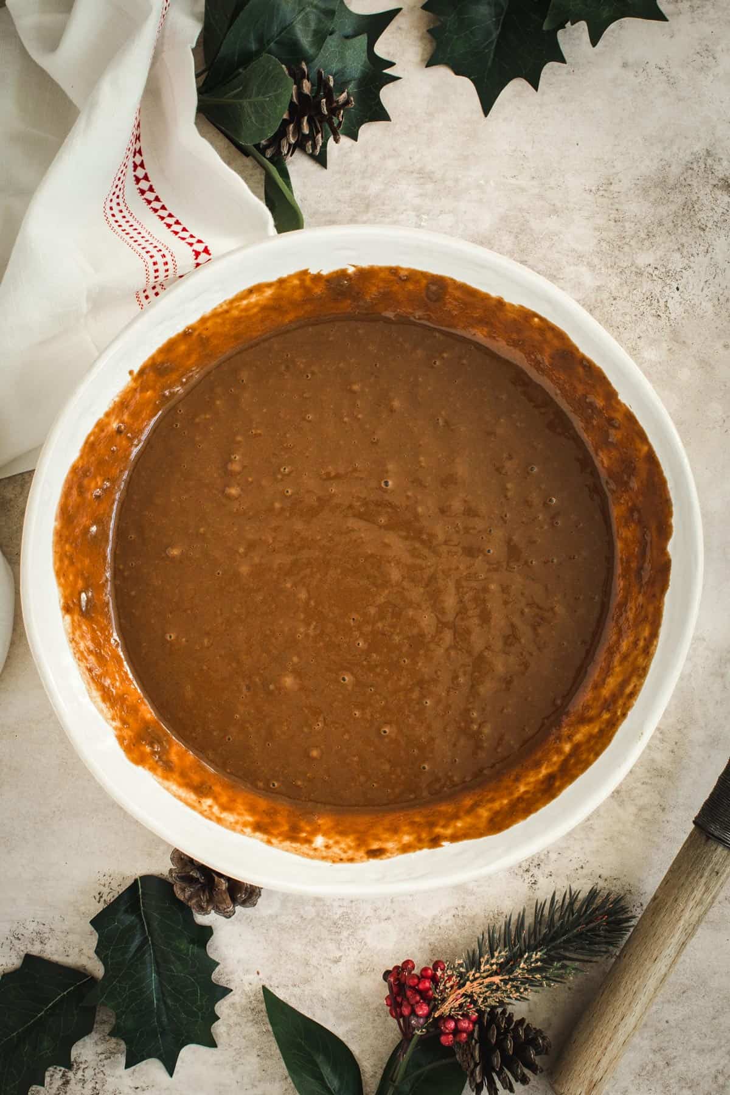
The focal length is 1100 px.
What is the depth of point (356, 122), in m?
0.496
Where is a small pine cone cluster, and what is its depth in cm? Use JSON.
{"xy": [209, 887], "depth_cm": 49.6}
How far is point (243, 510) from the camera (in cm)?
48.6
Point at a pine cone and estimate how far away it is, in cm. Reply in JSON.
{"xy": [308, 114], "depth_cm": 48.0}
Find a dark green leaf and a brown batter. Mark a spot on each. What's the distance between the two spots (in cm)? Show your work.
Dark green leaf: pixel (157, 974), depth: about 50.4 cm
Brown batter: pixel (386, 573), depth: about 48.8 cm
Offset across the image: about 21.3 cm
Depth offset = 50.4 - 48.8 = 1.6 cm
Total distance = sqrt(offset across the image^2 + depth offset^2) = sqrt(21.3^2 + 1.6^2) = 21.4 cm
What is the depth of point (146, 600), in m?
0.494
